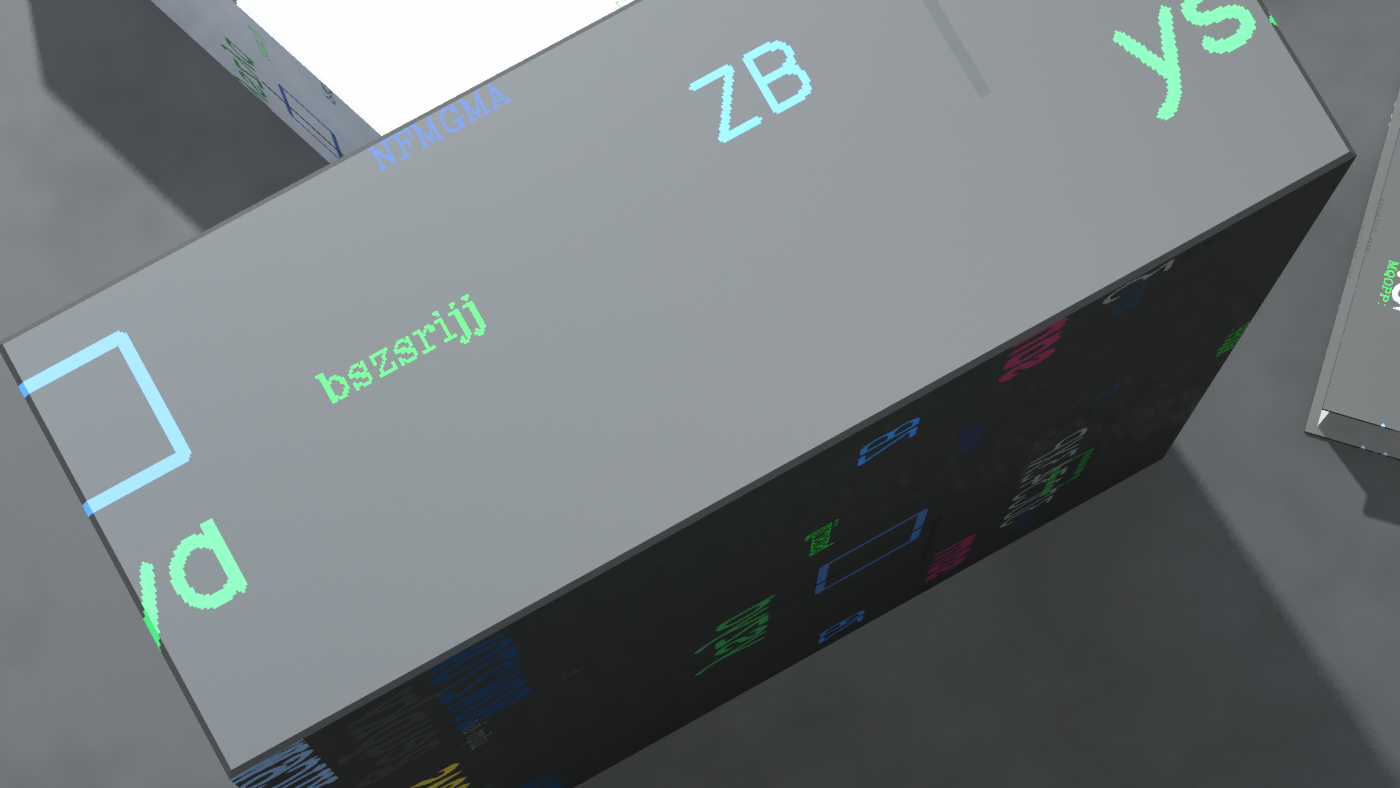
Operator: Taking the point at (x=549, y=741) as the reference, how far behind it is the point at (x=297, y=124) in depth? Don't use digits.
Robot: Nine centimetres
Operator: Taking the point at (x=285, y=319) as the reference, how far behind it is the point at (x=1399, y=286) in depth? Don't use digits.
Robot: Twenty centimetres
Operator: what is distance of the point at (x=1334, y=384) to the camera
Don't use digits.
Robot: Sixty-eight centimetres
Operator: How far do you reckon the point at (x=297, y=124) is from the point at (x=187, y=19)? Don't use digits.
Robot: Three centimetres
Operator: I want to know how far the point at (x=187, y=19) is from the camera. Don't use digits.
Robot: Seventy centimetres
Operator: How far back from the lens is the point at (x=1229, y=732)? Don't use digits.
Robot: Sixty-nine centimetres
